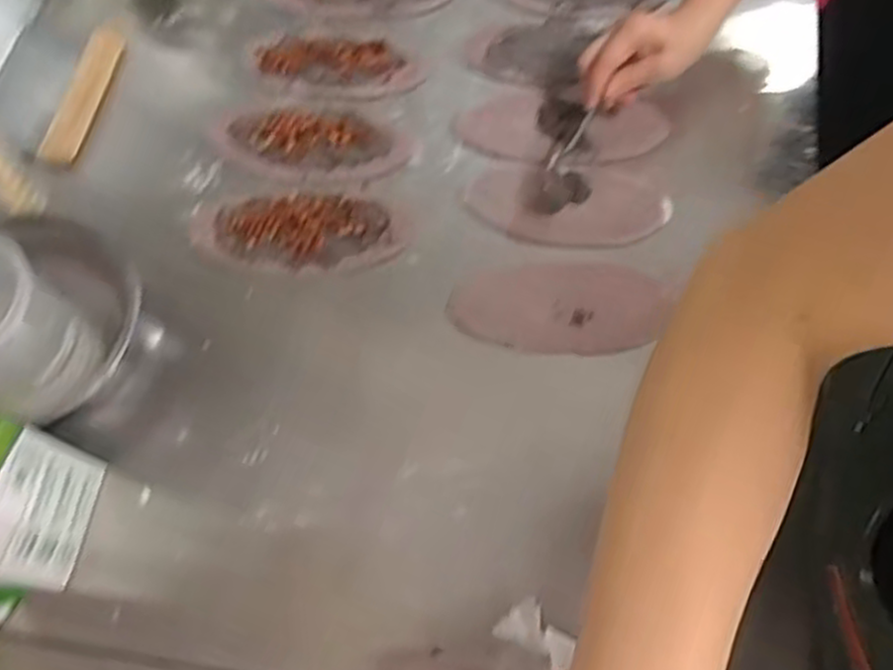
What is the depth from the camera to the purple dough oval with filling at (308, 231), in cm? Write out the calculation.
Edge pixels: (192, 238), (399, 228)
Physical span parallel to the image plane ≈ 18.6 cm
Span in pixels = √((399 − 192)² + (238 − 228)²) = 207 px
Focal length ≈ 760 px
Distance = focal length × physical span / span in pixels = 760 × 18.6 / 207 = 68.3 cm
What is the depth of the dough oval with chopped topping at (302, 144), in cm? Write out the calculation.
Edge pixels: (218, 133), (409, 150)
Physical span parallel to the image plane ≈ 18.1 cm
Span in pixels = √((409 − 218)² + (150 − 133)²) = 192 px
Distance = focal length × physical span / span in pixels = 760 × 18.1 / 192 = 71.6 cm
